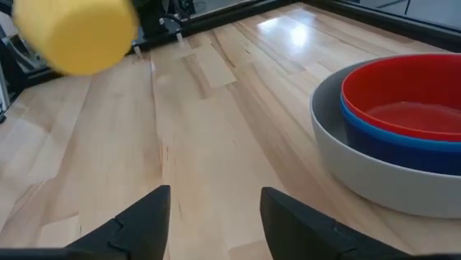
> you're the gripper. is the red bowl at (407,95) less than 60 cm from your fingertips?
yep
> Advance the TCP 10 cm along its approach direction: would it remain short of the blue bowl at (395,136)?
nope
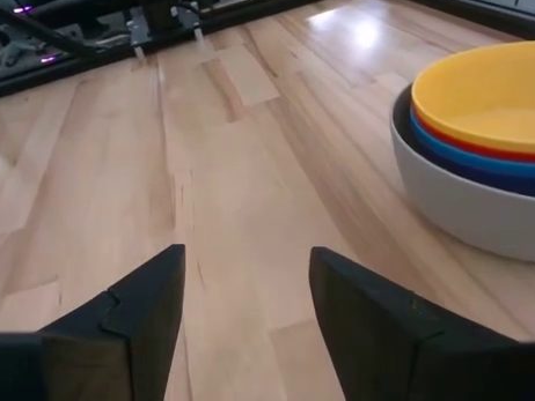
> you're the gripper. is the yellow bowl at (518,95) less than 10 cm from your fingertips?
nope
> Advance the TCP 14 cm along its approach direction: would it remain short of the grey bowl at (500,221)?
nope
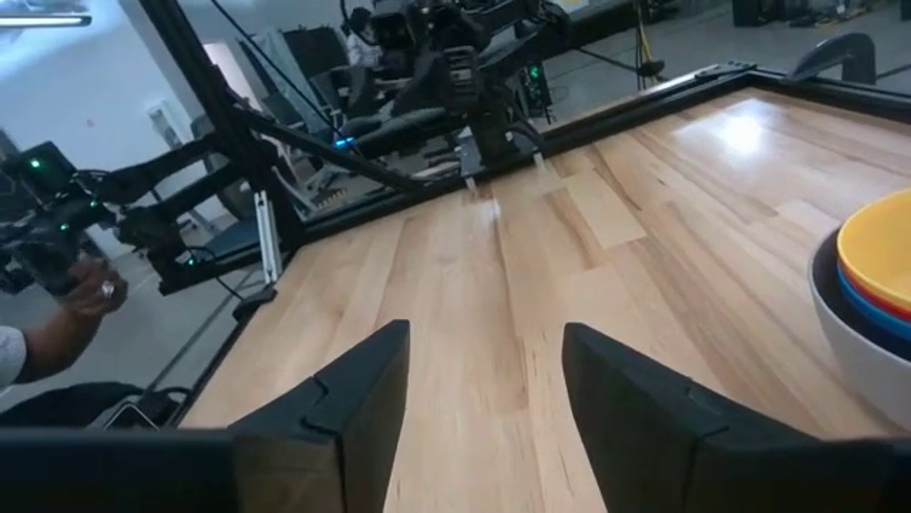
> you're the gripper. is the yellow bowl at (881,248) less than 10 cm from your fingertips?
nope
